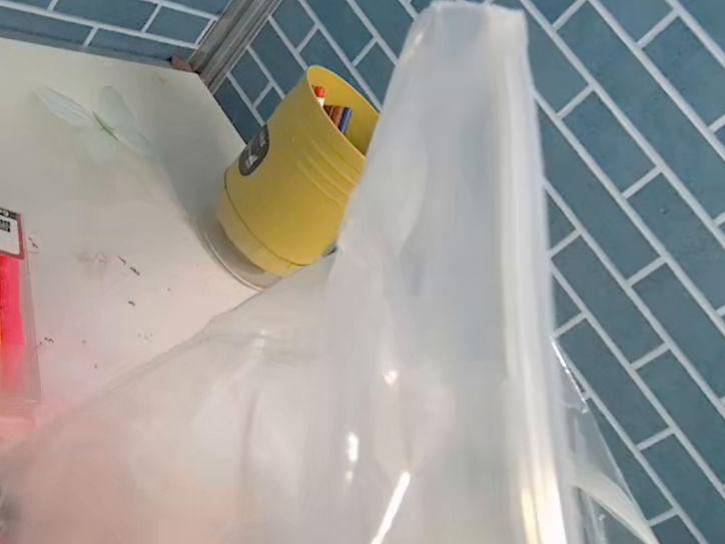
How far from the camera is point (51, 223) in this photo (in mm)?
448

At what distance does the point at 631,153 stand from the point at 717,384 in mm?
202

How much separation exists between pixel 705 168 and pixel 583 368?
0.639 feet

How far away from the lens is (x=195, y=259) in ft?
1.80

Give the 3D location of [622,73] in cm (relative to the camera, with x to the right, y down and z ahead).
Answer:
(22.0, -15.8, 62.5)

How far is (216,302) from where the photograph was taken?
0.54 m

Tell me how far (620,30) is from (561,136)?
0.306ft

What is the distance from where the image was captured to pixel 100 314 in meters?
0.43

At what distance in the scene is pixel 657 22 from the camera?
609 mm

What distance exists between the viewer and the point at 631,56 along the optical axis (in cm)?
62.1

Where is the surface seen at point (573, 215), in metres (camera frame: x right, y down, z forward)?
(0.190, -0.046, 0.658)

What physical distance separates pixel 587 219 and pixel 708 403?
0.18m

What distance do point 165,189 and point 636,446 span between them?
488mm

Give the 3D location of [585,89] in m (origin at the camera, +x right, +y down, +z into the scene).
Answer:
(0.194, -0.150, 0.640)

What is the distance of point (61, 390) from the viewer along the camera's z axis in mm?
376

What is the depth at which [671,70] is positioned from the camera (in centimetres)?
60.9

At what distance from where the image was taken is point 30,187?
17.80 inches
